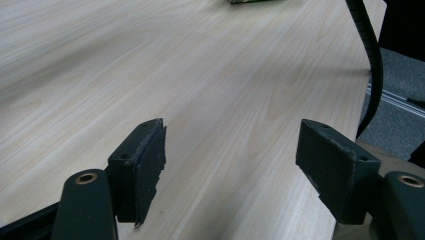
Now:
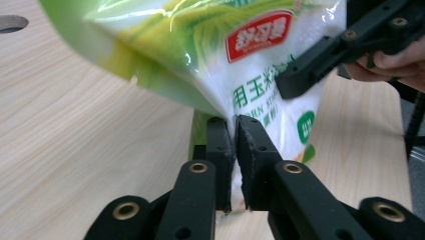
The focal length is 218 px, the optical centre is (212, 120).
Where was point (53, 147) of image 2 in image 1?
[91, 18]
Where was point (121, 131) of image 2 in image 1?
[140, 13]
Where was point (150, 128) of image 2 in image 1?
[162, 12]
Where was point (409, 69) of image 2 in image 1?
out of view
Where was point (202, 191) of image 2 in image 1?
on the gripper
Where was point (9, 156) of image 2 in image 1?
[63, 20]
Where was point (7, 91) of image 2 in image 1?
out of view
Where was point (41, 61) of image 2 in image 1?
out of view
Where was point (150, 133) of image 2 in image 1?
[162, 15]
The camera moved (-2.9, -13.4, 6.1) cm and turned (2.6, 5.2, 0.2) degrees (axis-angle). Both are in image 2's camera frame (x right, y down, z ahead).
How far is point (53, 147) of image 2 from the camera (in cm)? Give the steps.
In image 1: (91, 18)
Lens distortion: small
With the camera's turn undone = (91, 18) rotated by (-2.6, -5.2, -0.2) degrees = (66, 25)
Disparity in y = 25 - 147 = -122 px
Pixels from centre = 25 - 120 = -95 px
Depth = (focal length × move down - pixels from centre × move ahead) / disparity = (218 × (-13.4) - (-95) × 6.1) / (-122) = (-2921.2 - (-579.5)) / (-122) = -2341.7 / (-122) = 19.2 cm
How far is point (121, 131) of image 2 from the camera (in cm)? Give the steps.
In image 1: (140, 13)
Lens distortion: small
With the camera's turn undone = (140, 13) rotated by (-2.6, -5.2, -0.2) degrees = (119, 22)
Disparity in y = 22 - 131 = -109 px
Pixels from centre = 22 - 120 = -98 px
Depth = (focal length × move down - pixels from centre × move ahead) / disparity = (218 × (-13.4) - (-98) × 6.1) / (-109) = (-2921.2 - (-597.8)) / (-109) = -2323.4 / (-109) = 21.3 cm
